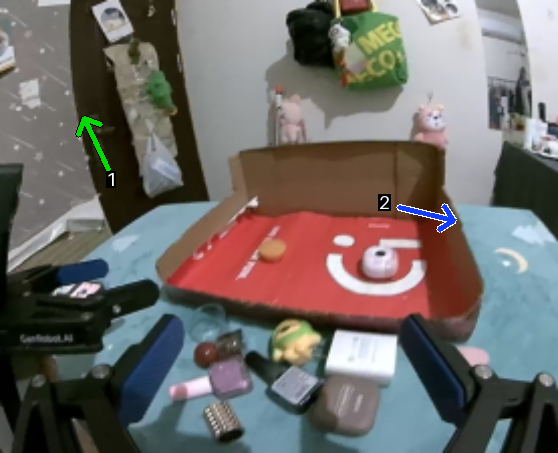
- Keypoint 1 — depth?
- 86.5 centimetres, roughly.
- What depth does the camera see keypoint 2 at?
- About 27.0 centimetres.
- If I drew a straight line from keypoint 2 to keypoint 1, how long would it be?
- Estimated: 133.2 centimetres.
